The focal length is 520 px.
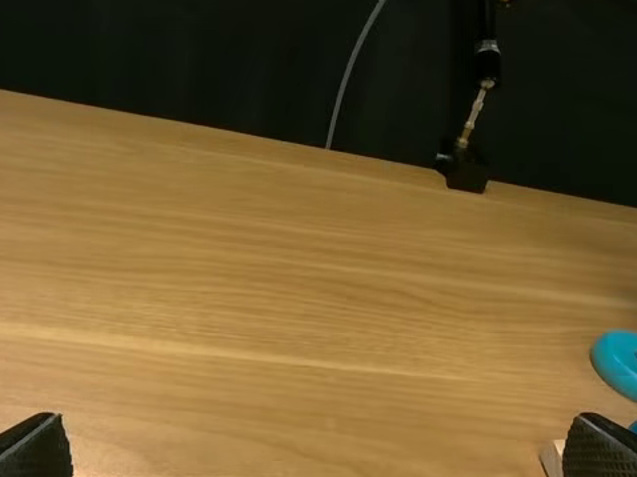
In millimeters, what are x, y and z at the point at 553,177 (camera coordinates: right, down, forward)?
(341, -88, 766)

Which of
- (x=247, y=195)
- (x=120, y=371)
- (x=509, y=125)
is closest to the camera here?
(x=120, y=371)

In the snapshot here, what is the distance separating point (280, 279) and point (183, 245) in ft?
0.256

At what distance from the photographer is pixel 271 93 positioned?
668mm

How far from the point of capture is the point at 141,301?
1.078 feet

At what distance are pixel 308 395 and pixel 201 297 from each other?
3.97 inches

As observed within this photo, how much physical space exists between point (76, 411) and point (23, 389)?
3.0 cm

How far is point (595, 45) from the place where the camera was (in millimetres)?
678

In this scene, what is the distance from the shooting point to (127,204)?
42.1cm

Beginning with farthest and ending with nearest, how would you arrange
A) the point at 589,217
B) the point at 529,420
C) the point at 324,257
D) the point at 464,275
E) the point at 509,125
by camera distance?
the point at 509,125 > the point at 589,217 > the point at 464,275 > the point at 324,257 > the point at 529,420

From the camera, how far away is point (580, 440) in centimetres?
7.7

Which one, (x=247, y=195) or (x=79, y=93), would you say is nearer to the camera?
(x=247, y=195)

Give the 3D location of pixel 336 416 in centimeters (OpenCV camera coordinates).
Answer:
(1.0, 9.9, 28.7)

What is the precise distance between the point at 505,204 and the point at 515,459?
37.3 centimetres

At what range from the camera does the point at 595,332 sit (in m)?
0.422

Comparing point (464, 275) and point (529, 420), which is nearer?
point (529, 420)

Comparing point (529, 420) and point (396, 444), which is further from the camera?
point (529, 420)

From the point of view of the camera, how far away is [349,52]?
2.132ft

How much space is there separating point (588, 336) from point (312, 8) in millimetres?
461

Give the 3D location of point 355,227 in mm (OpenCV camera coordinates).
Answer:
(33, -10, 477)

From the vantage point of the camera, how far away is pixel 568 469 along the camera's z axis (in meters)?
0.080

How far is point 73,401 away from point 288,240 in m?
0.217

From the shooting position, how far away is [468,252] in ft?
1.599
